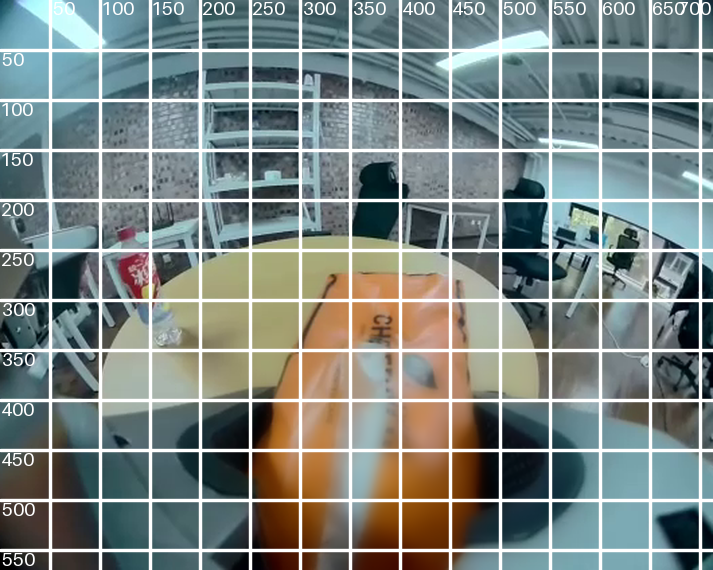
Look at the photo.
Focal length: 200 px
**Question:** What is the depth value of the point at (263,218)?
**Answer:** 2.16 meters.

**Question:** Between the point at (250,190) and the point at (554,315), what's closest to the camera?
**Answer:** The point at (554,315).

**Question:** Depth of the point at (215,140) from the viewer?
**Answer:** 1.25 meters.

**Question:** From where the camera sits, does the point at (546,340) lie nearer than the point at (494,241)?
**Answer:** Yes.

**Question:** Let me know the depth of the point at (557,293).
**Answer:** 1.86 meters.

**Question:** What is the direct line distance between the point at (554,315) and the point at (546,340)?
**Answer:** 0.56 meters.

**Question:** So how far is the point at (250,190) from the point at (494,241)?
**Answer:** 4.51 meters.

